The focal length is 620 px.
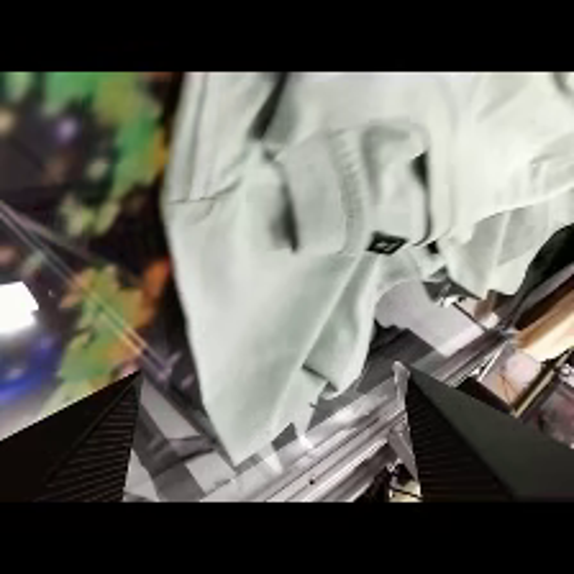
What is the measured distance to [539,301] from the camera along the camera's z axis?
0.848 meters

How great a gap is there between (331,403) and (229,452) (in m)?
0.206

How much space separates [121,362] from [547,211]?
39.4 centimetres

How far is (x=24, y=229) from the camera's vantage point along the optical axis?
0.163 metres

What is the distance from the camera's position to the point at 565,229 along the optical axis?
74.5 cm

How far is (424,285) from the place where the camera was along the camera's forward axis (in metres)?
0.470

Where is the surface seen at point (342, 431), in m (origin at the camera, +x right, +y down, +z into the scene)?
(0.069, 0.125, 0.571)

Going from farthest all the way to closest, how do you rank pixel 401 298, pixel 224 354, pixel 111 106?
pixel 401 298 → pixel 224 354 → pixel 111 106

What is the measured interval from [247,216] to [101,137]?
7.2 centimetres

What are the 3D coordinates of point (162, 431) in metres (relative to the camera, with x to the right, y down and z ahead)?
(-0.051, 0.065, 0.297)

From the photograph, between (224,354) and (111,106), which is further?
(224,354)

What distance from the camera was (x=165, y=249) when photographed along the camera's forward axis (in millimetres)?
211

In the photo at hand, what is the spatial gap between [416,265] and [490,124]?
0.092m

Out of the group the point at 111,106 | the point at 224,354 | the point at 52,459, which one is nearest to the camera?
the point at 52,459

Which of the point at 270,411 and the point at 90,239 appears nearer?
the point at 90,239

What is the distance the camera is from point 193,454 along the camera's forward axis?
34.3cm

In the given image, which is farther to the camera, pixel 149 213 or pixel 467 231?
pixel 467 231

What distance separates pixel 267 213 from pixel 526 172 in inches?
10.15

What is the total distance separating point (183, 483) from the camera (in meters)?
0.359

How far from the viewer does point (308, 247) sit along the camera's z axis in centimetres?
24.7

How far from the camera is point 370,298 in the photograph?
335mm

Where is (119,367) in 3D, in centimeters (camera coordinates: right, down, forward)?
(-5.7, 2.7, 23.5)

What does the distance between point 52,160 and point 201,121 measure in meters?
0.045
